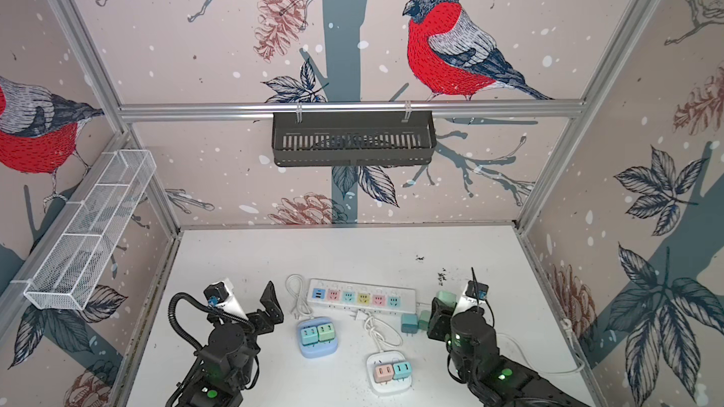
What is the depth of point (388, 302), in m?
1.01
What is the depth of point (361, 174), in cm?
113.9
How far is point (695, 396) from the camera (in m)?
0.67
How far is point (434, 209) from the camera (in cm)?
123.0
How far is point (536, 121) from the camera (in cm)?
99.2
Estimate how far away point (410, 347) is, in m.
0.95
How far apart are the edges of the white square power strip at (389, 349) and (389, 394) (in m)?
0.11
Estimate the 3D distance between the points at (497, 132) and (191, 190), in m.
0.93
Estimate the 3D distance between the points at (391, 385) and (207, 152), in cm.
81.5
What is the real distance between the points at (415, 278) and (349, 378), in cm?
37.4
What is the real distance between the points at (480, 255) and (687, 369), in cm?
55.9
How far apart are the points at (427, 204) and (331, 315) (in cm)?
51.2
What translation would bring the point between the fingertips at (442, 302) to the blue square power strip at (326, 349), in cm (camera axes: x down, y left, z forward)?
13.3, 26.3, 10.5
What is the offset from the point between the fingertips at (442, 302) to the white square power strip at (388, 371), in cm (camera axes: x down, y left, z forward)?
15.8, 12.1, 0.6
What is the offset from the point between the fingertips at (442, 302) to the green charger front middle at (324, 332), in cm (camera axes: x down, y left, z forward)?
8.4, 26.8, 7.8
